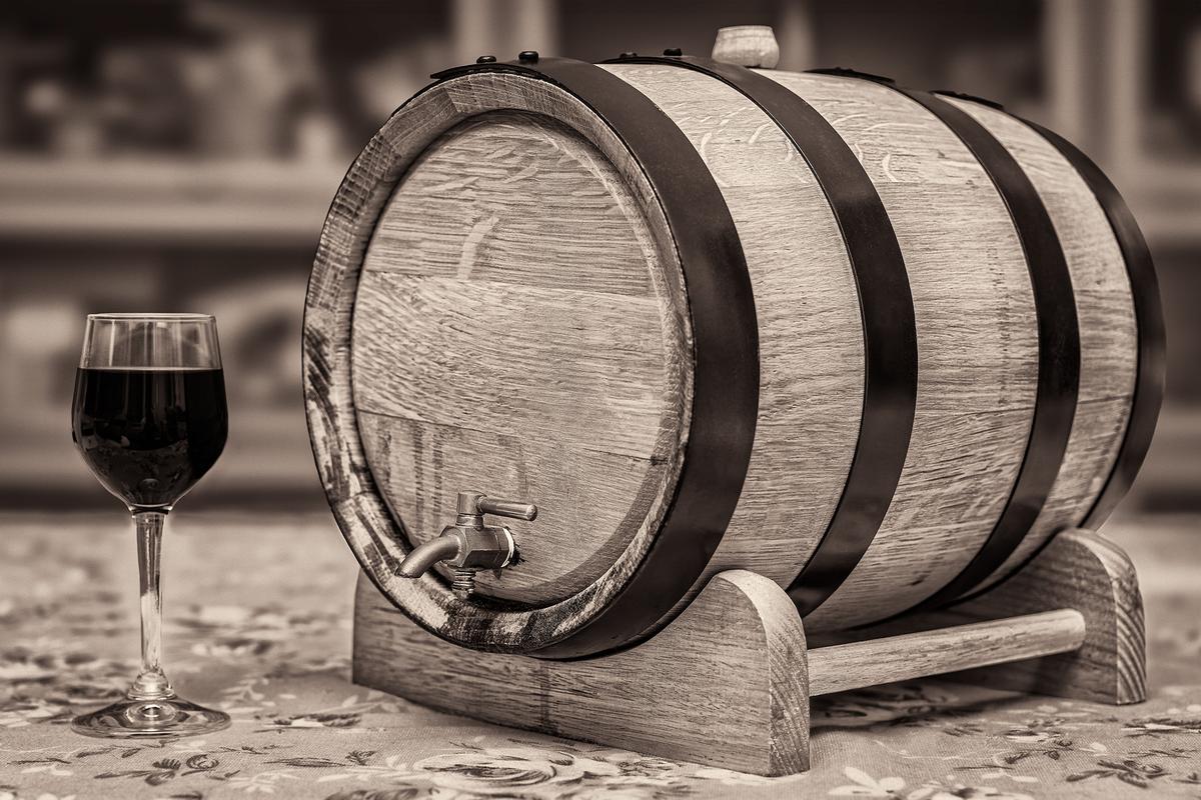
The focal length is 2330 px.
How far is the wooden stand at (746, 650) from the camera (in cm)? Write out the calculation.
Endpoints: (352, 678), (1146, 621)
True size: about 40.1 cm
Size in pixels = sqrt((1146 - 352)^2 + (678 - 621)^2) = 796 px
Depth = focal length * true size / size in pixels = 2330 * 40.1 / 796 = 117.4 cm
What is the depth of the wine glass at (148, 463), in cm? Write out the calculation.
Endpoints: (153, 314), (150, 738)
True size: about 19.6 cm
Size in pixels = sqrt((153 - 150)^2 + (738 - 314)^2) = 424 px
Depth = focal length * true size / size in pixels = 2330 * 19.6 / 424 = 107.7 cm
